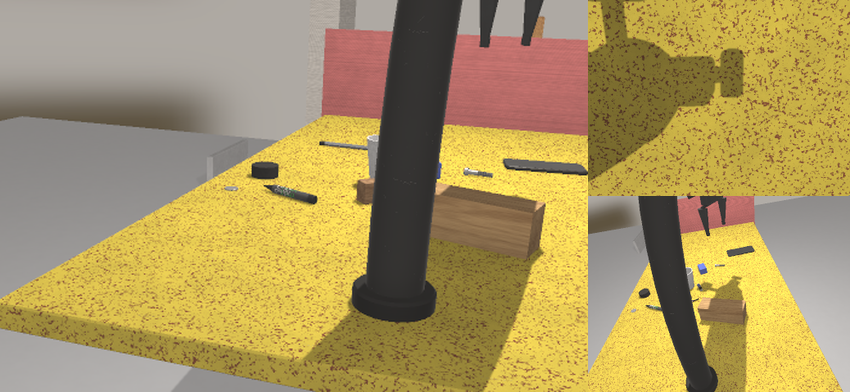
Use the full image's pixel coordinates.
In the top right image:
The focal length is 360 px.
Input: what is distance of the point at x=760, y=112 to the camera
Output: Approx. 413 millimeters
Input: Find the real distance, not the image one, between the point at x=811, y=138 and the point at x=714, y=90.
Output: Approx. 126 millimeters
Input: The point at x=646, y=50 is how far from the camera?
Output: Approx. 376 millimeters
